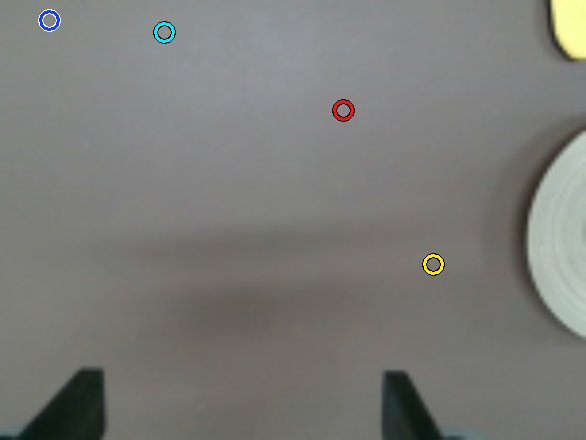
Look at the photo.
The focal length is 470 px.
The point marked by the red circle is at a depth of five hundred fifty-one millimetres.
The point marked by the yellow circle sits five hundred ninety-six millimetres from the camera.
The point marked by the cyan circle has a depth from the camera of five hundred twenty-two millimetres.
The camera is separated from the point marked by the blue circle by five hundred eleven millimetres.
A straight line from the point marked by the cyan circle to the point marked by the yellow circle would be four hundred twenty-five millimetres long.
